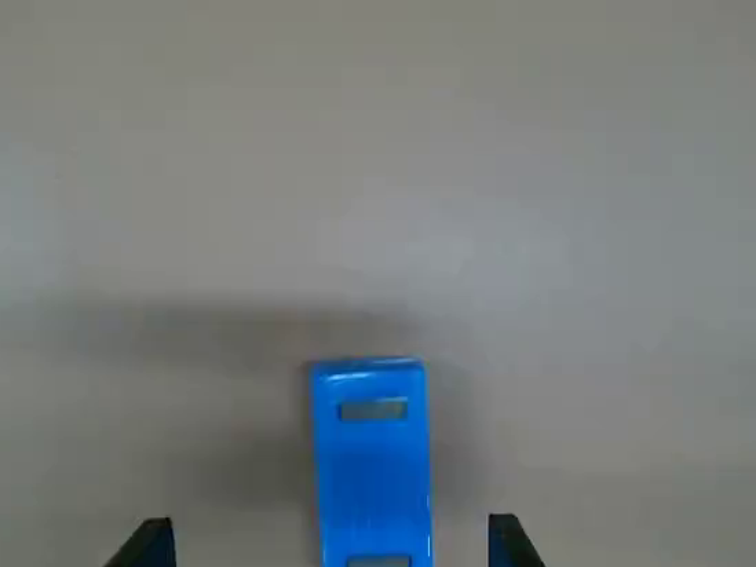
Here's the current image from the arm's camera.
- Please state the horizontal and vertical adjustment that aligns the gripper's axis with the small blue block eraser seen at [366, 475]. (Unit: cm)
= 0.9 to the right and 2.0 down
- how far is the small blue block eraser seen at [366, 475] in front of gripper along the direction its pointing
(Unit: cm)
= 8.4
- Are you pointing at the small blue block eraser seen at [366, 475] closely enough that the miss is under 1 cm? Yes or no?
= No
